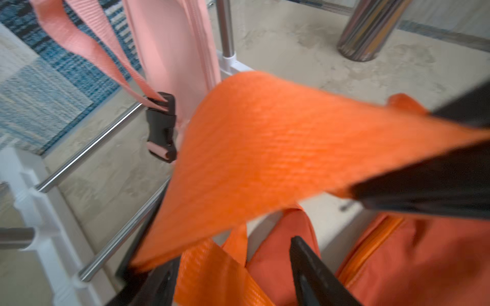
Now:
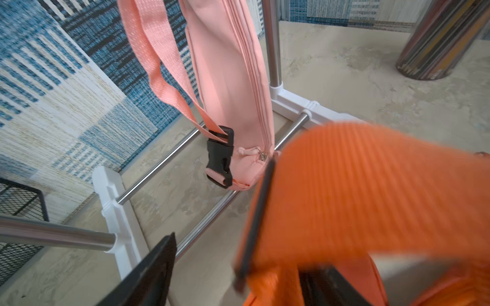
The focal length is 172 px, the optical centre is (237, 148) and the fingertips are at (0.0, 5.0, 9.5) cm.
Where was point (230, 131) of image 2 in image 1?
[170, 98]
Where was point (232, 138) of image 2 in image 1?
[174, 106]
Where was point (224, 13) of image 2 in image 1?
out of view
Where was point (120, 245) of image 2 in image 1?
[44, 240]
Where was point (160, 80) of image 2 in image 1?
[63, 22]
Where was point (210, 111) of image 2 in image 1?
[153, 79]
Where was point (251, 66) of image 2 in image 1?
[196, 25]
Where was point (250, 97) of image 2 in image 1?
[197, 62]
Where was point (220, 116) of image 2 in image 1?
[166, 85]
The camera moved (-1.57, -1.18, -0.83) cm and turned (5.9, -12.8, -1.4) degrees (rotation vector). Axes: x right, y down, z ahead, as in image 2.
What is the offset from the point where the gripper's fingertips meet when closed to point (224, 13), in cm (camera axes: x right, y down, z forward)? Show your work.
Match in image 1: out of view, so can't triangulate
Depth ≈ 20.8 cm
Right of the camera ≈ -1.5 cm
Down from the camera ≈ -15.5 cm
From the fingertips = (right, down, depth) - fingertips = (-1.5, -15.5, 20.8) - (0.0, 5.0, 9.5) = (-1.5, -20.5, 11.3) cm
Between the fingers? no
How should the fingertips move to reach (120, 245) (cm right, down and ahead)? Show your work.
Match in image 1: (44, 240)
Lens distortion: small
Corrected for the turn = (44, 240) rotated by (-5.9, 12.8, 1.4) degrees = (105, 240)
Parallax in x = 105 - 120 = -15 px
Pixels from centre = 105 - 237 = -132 px
Depth = (focal length * move right - pixels from centre * move ahead) / parallax = (172 * (-1.57) - (-132) * (-0.83)) / (-15) = (-270.04 - 109.56) / (-15) = -379.6 / (-15) = 25.3 cm
Right of the camera ≈ -17.1 cm
Down from the camera ≈ 13.5 cm
From the fingertips = (right, down, depth) - fingertips = (-17.1, 13.5, 25.3) - (0.0, 5.0, 9.5) = (-17.1, 8.5, 15.8) cm
Between the fingers? no
